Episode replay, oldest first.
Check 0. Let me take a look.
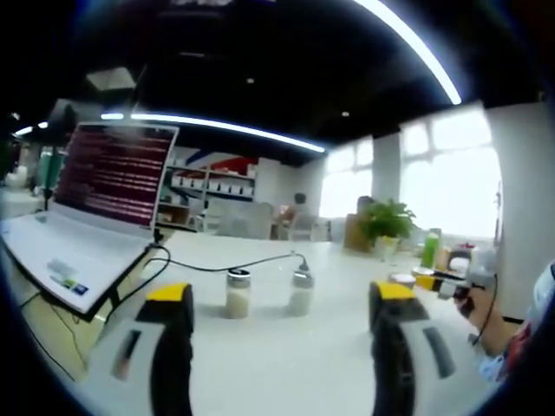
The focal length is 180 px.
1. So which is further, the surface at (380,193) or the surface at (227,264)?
The surface at (380,193).
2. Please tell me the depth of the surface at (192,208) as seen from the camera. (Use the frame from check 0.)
Approximately 3.07 m.
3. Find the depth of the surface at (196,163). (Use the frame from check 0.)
Approximately 4.70 m.
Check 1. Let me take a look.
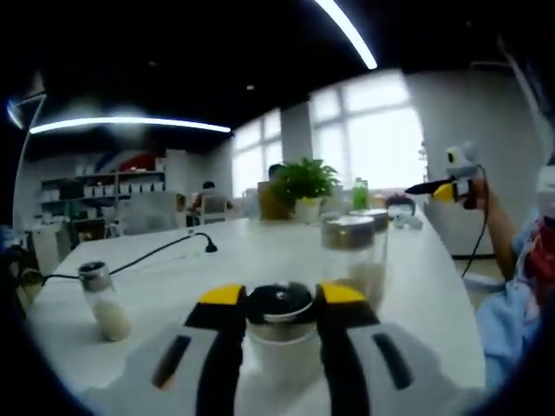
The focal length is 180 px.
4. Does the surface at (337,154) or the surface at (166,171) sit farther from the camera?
The surface at (166,171).
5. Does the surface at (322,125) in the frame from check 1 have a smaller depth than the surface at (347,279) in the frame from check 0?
No.
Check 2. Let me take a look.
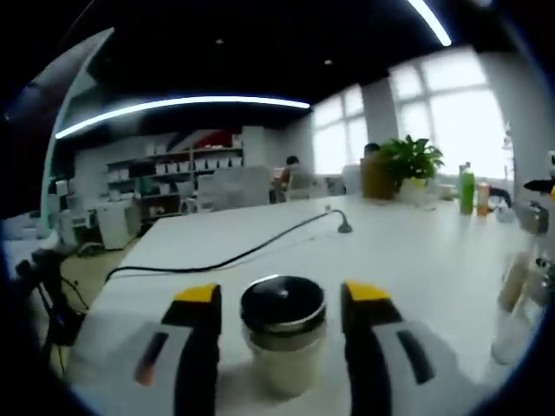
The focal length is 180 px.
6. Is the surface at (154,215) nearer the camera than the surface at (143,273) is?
No.
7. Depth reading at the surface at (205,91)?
Approximately 2.83 m.
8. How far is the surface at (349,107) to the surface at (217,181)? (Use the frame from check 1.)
Approximately 3.85 m.
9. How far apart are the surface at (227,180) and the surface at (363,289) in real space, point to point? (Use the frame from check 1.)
Approximately 4.69 m.
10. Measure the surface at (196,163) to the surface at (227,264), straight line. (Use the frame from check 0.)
Approximately 4.90 m.
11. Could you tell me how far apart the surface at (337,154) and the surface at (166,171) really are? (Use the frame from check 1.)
Approximately 4.29 m.
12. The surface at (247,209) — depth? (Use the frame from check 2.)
Approximately 0.91 m.
